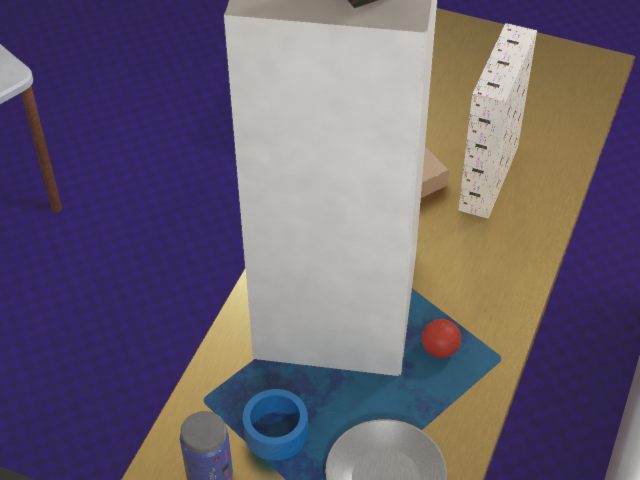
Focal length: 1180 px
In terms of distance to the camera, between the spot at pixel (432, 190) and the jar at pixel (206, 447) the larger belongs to the spot at pixel (432, 190).
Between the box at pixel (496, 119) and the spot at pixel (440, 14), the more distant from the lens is the spot at pixel (440, 14).
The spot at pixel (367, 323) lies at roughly 1.81 meters from the camera.
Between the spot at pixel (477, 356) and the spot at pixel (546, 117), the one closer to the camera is the spot at pixel (477, 356).
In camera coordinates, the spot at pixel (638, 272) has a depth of 2.99 meters.
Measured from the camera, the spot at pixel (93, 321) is 2.90 meters away.
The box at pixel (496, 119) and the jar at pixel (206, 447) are 0.72 meters apart.
